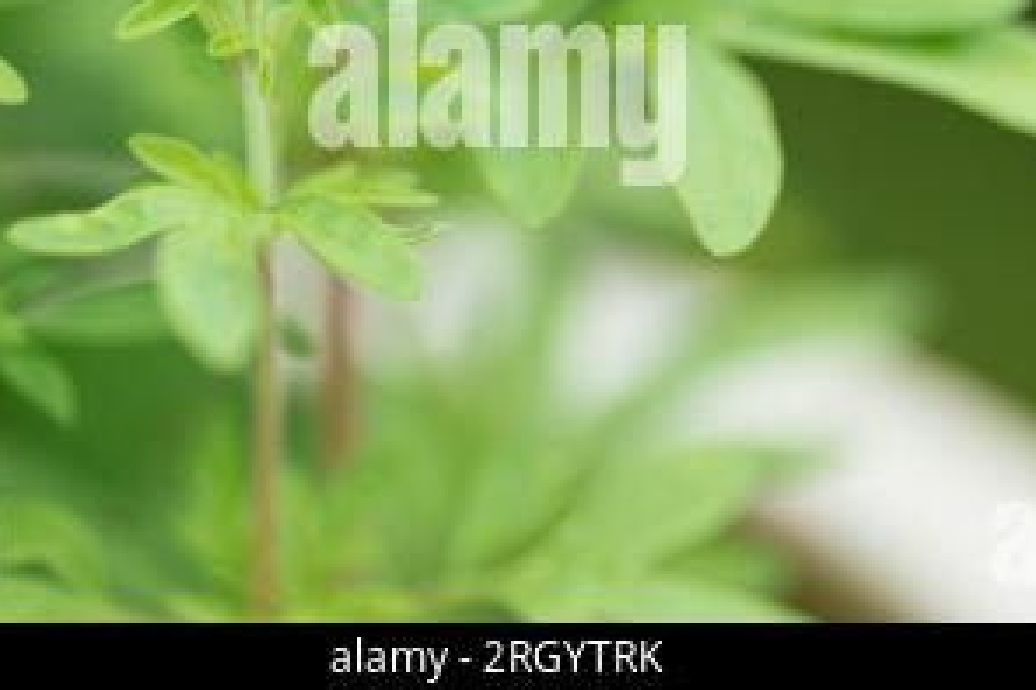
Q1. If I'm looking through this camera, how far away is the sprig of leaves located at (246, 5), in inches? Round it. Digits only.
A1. 12

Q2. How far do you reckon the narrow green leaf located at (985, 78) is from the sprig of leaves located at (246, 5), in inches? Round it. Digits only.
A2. 3

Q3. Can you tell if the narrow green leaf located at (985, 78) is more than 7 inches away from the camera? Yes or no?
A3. yes

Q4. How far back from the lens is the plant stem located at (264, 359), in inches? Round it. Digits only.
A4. 12

